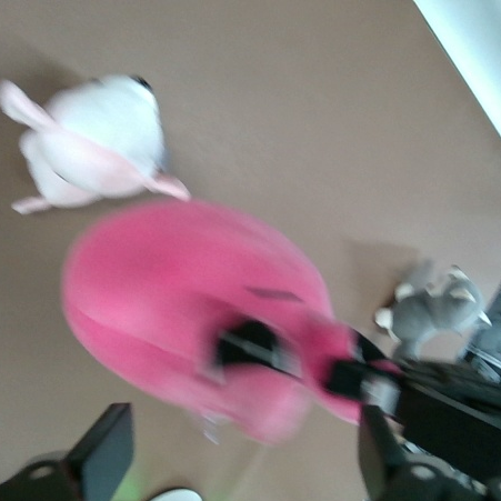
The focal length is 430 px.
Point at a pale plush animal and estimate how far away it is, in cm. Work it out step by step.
Pixel: (450, 304)
Endpoints: (387, 331), (478, 289)
Apparent size = √((478 − 387)² + (331 − 289)²) = 100 px
Actual size ≈ 19.7 cm
Depth = focal length × actual size ÷ apparent size = 430 × 19.7 ÷ 100 = 84.7 cm
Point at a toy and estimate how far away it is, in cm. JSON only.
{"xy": [92, 147], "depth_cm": 35.5}
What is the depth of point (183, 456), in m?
0.748
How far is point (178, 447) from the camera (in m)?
0.733
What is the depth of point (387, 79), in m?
0.698
